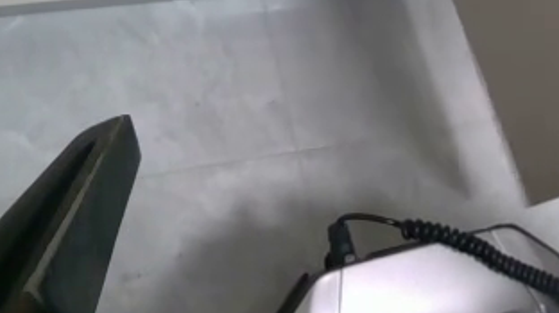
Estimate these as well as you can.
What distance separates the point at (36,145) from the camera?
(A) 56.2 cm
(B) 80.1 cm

B

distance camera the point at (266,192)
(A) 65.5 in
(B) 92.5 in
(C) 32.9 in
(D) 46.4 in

C

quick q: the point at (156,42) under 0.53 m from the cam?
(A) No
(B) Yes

A

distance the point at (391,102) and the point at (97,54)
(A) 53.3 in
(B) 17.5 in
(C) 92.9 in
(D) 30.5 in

B

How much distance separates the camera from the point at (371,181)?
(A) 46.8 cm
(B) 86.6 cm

B

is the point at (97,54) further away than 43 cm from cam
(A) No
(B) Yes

B

